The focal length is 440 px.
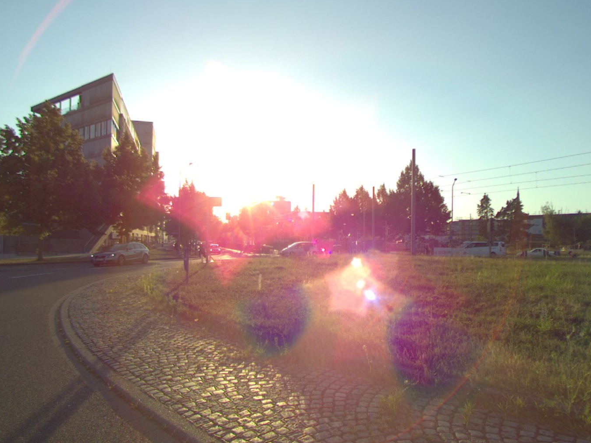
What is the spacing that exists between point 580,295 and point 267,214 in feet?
224

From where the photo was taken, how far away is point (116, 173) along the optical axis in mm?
43198

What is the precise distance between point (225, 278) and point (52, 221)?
31.0m

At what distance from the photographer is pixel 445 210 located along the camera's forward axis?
238 ft

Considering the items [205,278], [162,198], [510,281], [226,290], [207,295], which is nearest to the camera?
[207,295]

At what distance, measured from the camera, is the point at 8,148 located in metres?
36.7

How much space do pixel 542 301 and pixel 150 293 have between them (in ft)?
28.3

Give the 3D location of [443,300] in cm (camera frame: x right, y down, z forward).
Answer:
(287, 148, 843)

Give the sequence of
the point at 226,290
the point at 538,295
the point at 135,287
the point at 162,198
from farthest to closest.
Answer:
the point at 162,198
the point at 135,287
the point at 226,290
the point at 538,295

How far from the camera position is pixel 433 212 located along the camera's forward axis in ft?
225

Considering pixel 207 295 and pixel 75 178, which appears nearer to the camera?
pixel 207 295

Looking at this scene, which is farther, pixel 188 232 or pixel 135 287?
pixel 188 232

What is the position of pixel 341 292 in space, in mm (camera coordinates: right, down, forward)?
(1038, 1537, 9739)

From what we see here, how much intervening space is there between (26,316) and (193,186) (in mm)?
66122

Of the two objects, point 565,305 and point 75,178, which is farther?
point 75,178

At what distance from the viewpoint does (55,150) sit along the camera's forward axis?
3675cm

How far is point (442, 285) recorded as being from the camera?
10.8 m

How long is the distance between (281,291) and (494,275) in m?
6.59

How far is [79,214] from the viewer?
39.1m

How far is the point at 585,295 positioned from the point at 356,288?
184 inches

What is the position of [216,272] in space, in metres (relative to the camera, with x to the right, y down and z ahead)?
(-2.98, 1.86, 16.52)

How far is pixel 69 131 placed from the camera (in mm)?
39707

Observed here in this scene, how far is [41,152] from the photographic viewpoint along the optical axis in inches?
1475
